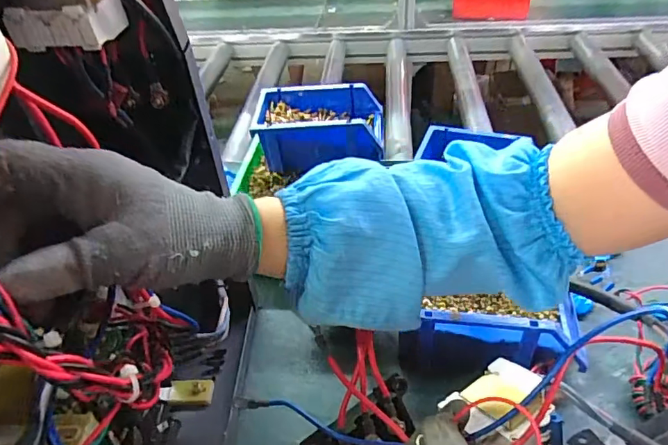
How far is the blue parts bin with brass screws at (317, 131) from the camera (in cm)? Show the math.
Endpoints: (251, 129), (383, 129)
True size ≈ 17.3 cm
Size in the image = 383 - 251 = 132 px
Focal length ≈ 480 px
Depth = focal length * true size / size in the image = 480 * 17.3 / 132 = 62.9 cm
